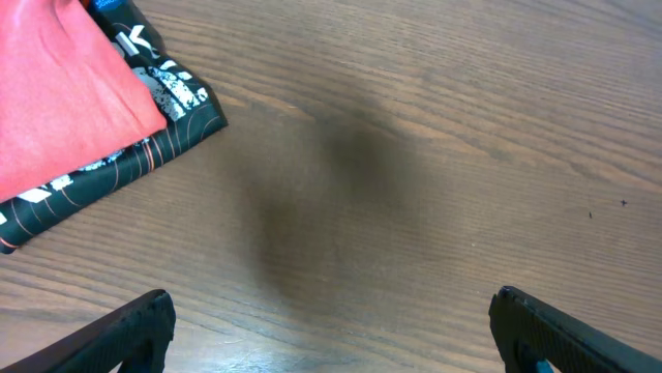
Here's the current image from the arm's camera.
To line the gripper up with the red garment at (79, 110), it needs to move 15.8 centimetres left.
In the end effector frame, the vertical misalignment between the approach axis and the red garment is 2.4 centimetres up.
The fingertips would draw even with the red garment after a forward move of 13.6 centimetres.
